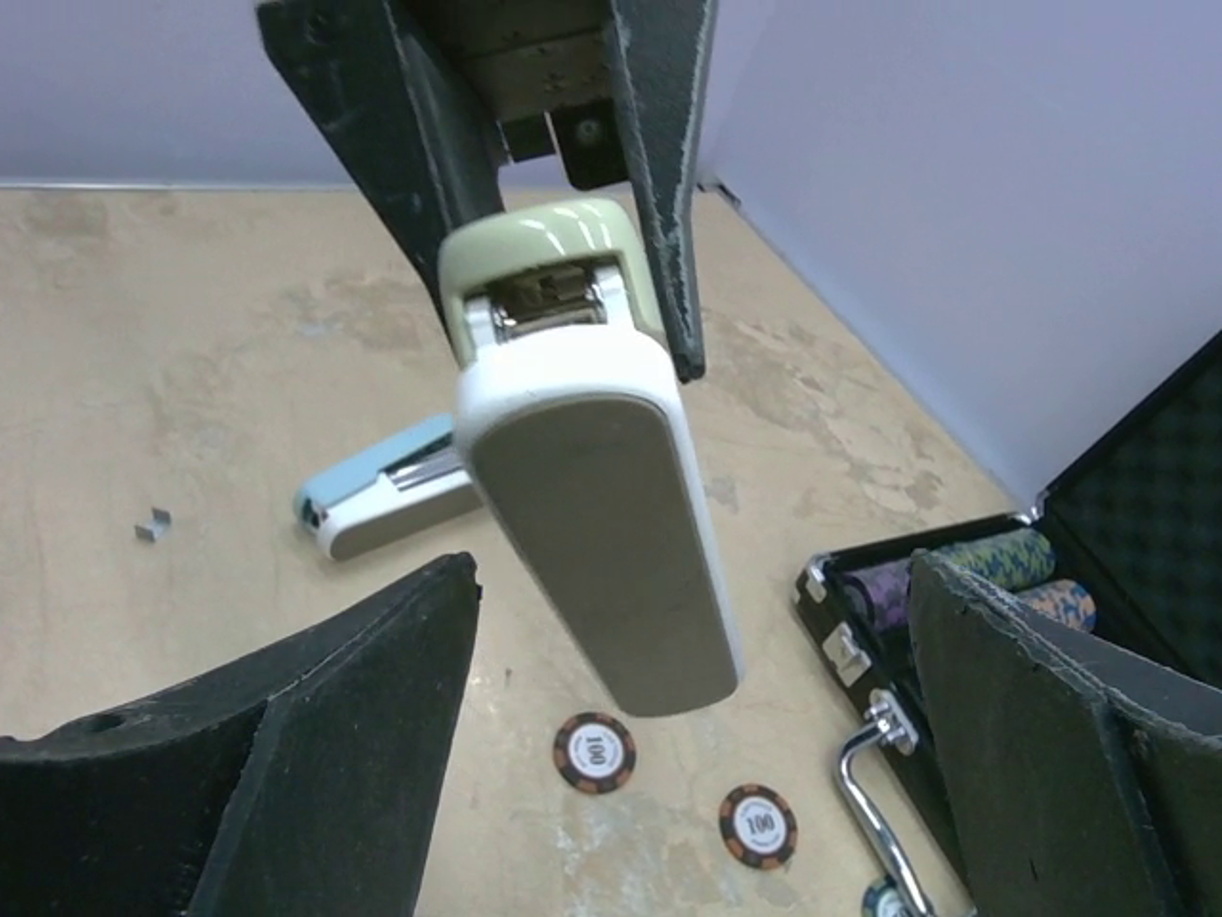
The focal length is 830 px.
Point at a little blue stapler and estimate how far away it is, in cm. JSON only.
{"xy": [398, 488], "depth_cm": 42.1}
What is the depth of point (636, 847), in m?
0.368
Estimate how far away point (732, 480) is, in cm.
55.9
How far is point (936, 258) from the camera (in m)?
0.701
